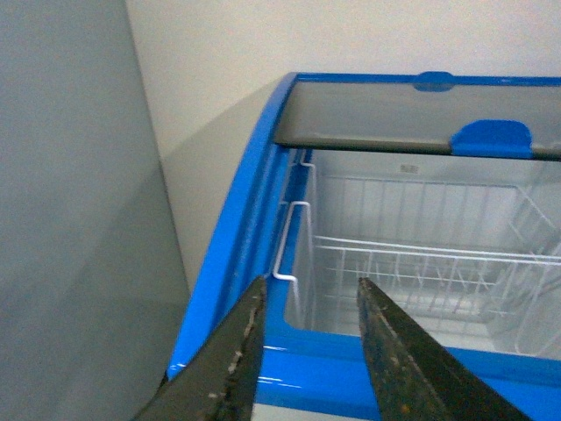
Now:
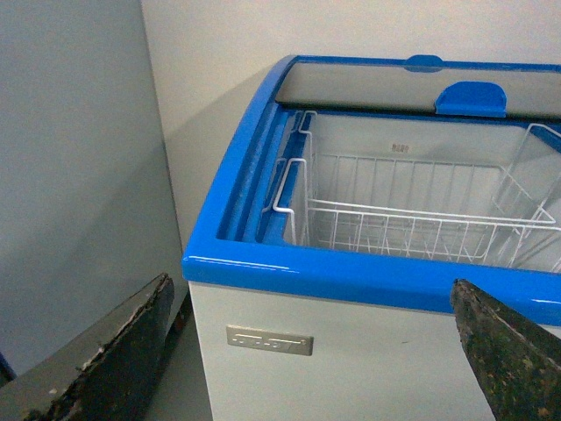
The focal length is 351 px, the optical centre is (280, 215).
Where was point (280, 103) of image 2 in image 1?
[279, 145]
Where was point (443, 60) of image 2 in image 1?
[454, 75]
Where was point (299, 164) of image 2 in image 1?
[301, 208]
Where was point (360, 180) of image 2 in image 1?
[367, 201]
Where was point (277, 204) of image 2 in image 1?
[278, 270]
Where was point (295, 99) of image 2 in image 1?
[296, 139]
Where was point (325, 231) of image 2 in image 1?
[331, 260]
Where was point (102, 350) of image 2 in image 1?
on the gripper
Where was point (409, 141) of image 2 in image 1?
[419, 162]
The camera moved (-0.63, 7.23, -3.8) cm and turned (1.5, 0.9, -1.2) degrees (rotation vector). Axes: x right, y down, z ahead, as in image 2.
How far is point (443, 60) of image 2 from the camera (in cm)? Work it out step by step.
In image 1: (454, 75)
Lens distortion: small
Corrected for the turn = (454, 75) rotated by (-1.5, -0.9, 1.2) degrees = (448, 90)
Shift in y = 90 - 60 = 30 px
Pixels from centre = 90 - 215 = -125 px
Depth = (focal length * move down - pixels from centre * move ahead) / shift = (351 * 7.23 - (-125) * (-3.8)) / 30 = (2537.73 - 475) / 30 = 2062.73 / 30 = 68.8 cm
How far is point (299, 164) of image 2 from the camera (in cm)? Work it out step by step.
In image 1: (301, 208)
Lens distortion: small
Corrected for the turn = (301, 208) rotated by (-1.5, -0.9, 1.2) degrees = (296, 218)
Shift in y = 218 - 164 = 54 px
Pixels from centre = 218 - 215 = 3 px
Depth = (focal length * move down - pixels from centre * move ahead) / shift = (351 * 7.23 - 3 * (-3.8)) / 54 = (2537.73 - (-11.4)) / 54 = 2549.13 / 54 = 47.2 cm
